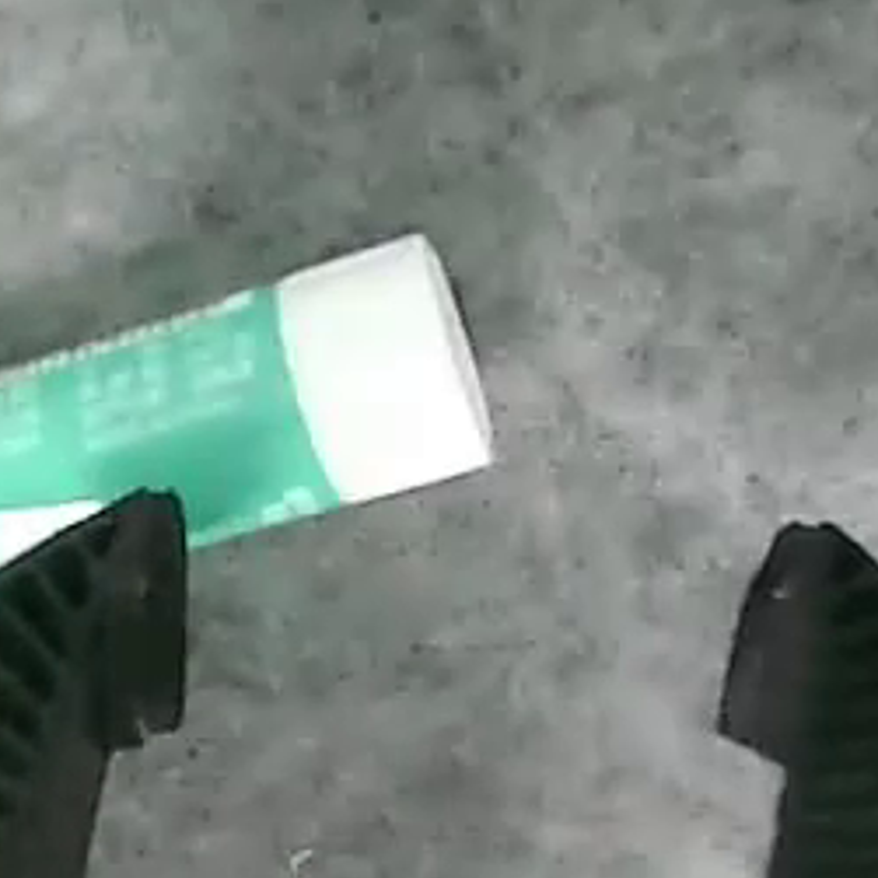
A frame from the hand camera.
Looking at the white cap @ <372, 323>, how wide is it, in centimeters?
1.4
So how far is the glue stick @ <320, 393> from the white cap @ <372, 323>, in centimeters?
0.7
